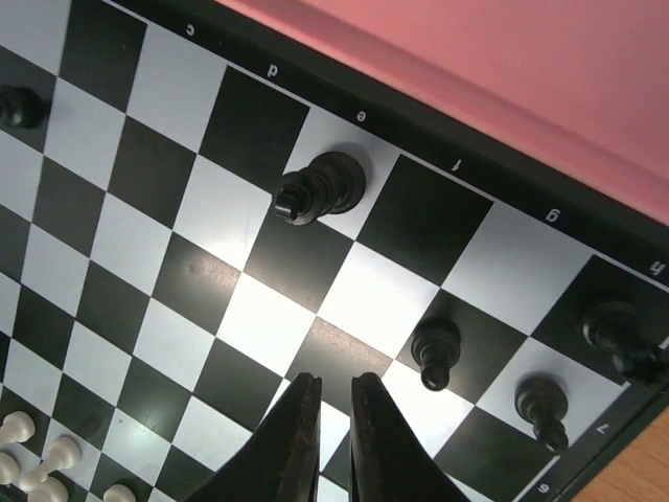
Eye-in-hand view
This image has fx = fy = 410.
Prompt: What's the straight distance from the pink tray at (562, 81) over to the small black pawn at (541, 405)? Give it in cm.
Response: 9.8 cm.

Prompt: How far does the pink tray at (562, 81) lie from the point of view of this shot? Give it in cm.
Response: 12.0 cm.

Prompt: Find the distance between the small black pawn at (541, 405) and the camera. Give it in cm.
Response: 12.5 cm.

Prompt: Please estimate the real-world length of the small black pawn at (541, 405), taking its longest visible dimension. Give it in cm.
Response: 2.1 cm.

